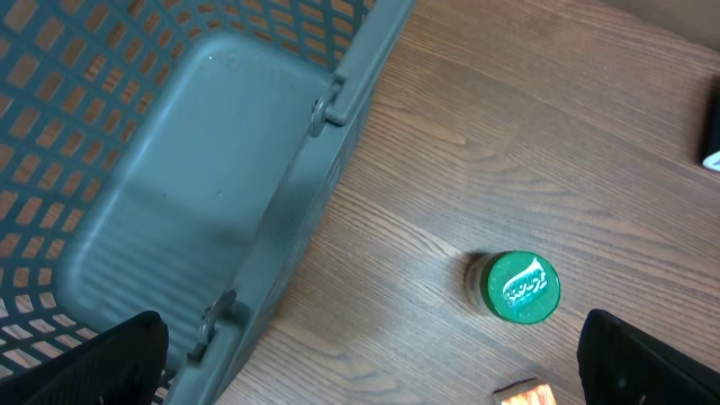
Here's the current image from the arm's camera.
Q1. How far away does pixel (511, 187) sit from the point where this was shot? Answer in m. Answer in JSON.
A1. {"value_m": 0.428}

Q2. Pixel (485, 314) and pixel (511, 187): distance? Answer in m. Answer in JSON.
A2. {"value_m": 0.149}

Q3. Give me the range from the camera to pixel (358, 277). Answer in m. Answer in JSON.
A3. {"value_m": 0.413}

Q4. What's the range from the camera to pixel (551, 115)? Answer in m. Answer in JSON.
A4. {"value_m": 0.443}

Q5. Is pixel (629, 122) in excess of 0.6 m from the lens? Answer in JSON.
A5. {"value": false}

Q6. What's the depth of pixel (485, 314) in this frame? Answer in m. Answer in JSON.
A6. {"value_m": 0.403}

